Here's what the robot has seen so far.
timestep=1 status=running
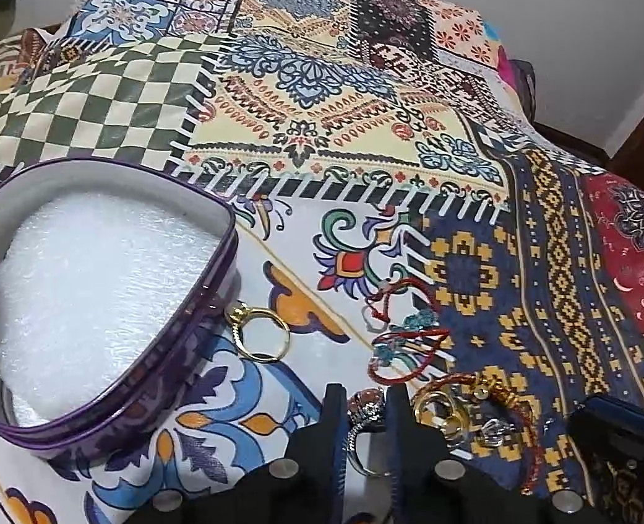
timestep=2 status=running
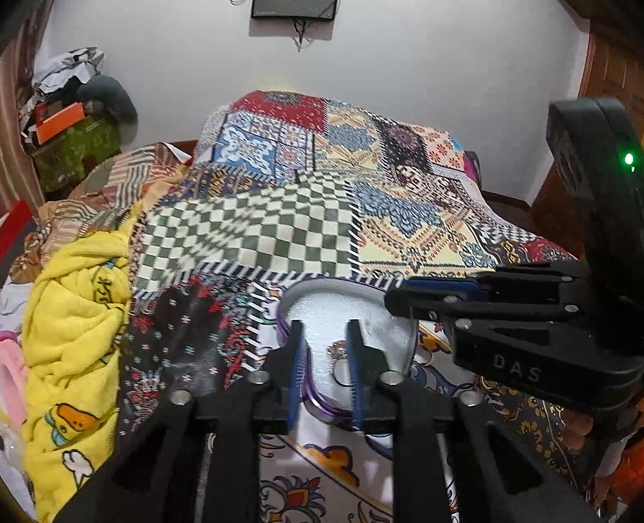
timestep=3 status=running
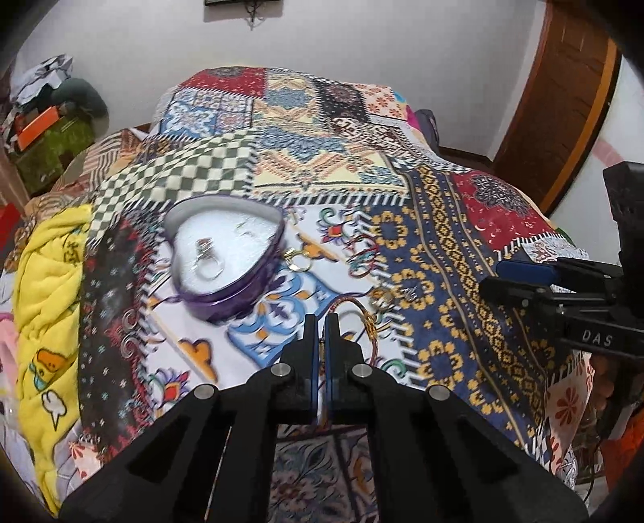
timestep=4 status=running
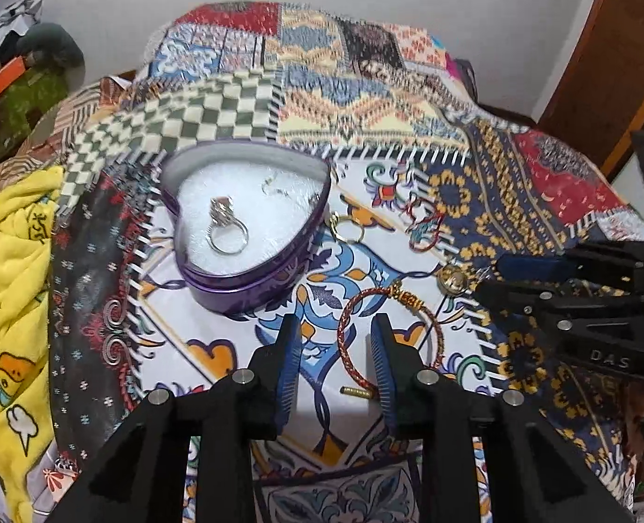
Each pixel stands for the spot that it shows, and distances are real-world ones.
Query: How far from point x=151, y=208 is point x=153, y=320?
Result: Approximately 8.0 centimetres
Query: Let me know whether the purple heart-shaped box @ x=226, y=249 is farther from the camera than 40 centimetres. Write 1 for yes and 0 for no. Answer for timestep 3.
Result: 0
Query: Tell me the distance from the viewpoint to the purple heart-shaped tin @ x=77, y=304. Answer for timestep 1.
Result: Approximately 9.9 centimetres
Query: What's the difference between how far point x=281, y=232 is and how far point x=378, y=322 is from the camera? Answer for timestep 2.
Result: Approximately 5.5 centimetres
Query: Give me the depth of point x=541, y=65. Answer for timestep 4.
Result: Approximately 117.1 centimetres
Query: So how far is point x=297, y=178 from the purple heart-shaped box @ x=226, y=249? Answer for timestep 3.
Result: Approximately 11.6 centimetres
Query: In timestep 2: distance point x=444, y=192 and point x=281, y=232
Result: Approximately 49.6 centimetres
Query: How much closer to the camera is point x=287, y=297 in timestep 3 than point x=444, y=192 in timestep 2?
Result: 38.6 centimetres
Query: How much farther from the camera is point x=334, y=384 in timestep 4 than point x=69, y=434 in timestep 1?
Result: 4.5 centimetres
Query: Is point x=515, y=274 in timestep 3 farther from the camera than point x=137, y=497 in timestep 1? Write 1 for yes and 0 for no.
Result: 1
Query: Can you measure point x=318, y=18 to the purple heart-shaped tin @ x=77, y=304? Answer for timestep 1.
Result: Approximately 52.6 centimetres
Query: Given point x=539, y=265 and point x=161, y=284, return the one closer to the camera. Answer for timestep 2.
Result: Point x=539, y=265
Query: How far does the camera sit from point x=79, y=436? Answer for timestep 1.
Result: Approximately 7.5 centimetres
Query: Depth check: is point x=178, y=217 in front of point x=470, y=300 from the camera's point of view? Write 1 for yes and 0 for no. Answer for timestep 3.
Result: 1
